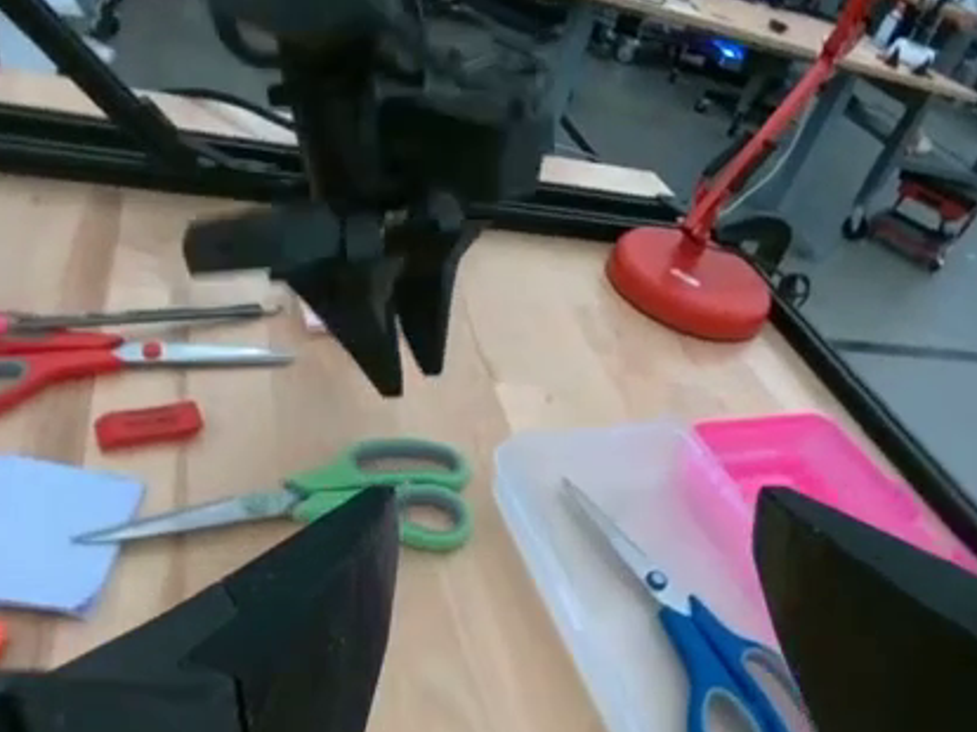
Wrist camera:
> A tool is carried from the red eraser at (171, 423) straight over to the blue scissors. Does it head right or left in the picture?
right
> To approach the red eraser from the side away from the blue scissors, do I come in from the left or right, in the camera view?
left
